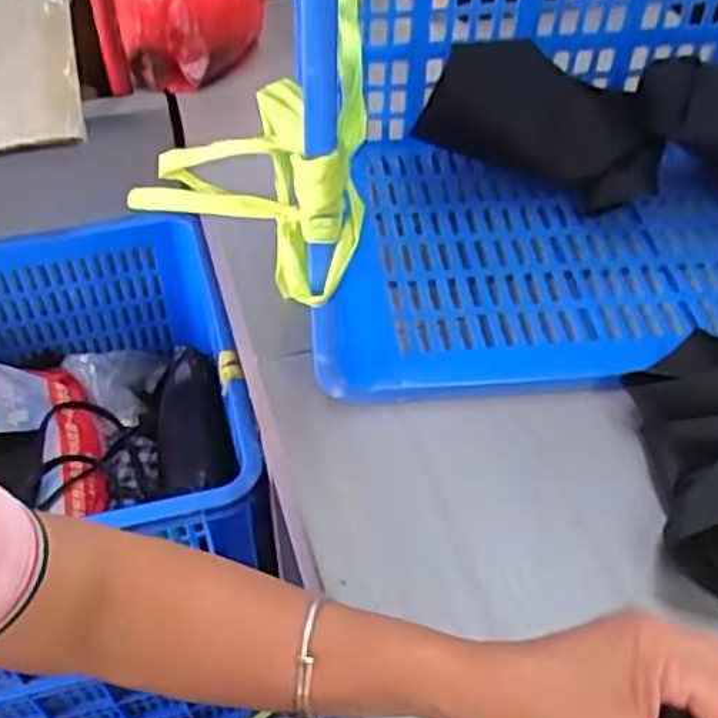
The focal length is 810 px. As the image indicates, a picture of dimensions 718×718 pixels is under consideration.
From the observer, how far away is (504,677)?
1.146 ft

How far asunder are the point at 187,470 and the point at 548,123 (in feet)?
1.837

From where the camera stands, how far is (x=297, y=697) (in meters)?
0.390

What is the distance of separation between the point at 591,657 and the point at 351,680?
0.354 ft

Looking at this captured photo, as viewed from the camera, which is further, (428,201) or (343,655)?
(428,201)

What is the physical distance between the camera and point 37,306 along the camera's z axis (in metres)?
0.967

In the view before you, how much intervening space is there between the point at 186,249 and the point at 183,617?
2.063ft

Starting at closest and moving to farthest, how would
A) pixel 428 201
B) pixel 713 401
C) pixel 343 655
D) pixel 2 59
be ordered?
pixel 343 655
pixel 713 401
pixel 428 201
pixel 2 59

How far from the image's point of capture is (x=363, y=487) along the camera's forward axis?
0.595 metres

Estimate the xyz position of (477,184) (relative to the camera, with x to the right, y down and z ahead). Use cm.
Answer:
(10.8, -15.9, 75.4)

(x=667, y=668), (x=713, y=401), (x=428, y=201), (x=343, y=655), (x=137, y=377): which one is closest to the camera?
(x=667, y=668)

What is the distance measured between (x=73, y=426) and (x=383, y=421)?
51.9 cm

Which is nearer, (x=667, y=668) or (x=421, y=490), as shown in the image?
(x=667, y=668)

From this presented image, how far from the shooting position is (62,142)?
79.8 cm

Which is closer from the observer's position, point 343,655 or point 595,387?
point 343,655

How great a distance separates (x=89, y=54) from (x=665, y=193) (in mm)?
723

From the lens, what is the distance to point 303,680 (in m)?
0.384

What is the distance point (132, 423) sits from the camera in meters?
1.010

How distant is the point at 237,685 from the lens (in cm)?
39.6

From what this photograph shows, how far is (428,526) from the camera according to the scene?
57.8 cm

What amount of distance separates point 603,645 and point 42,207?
74.3cm

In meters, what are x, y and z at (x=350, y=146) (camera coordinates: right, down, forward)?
(-0.006, -0.133, 0.511)

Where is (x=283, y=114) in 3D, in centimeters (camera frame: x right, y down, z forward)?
(-4.7, -14.9, 49.9)
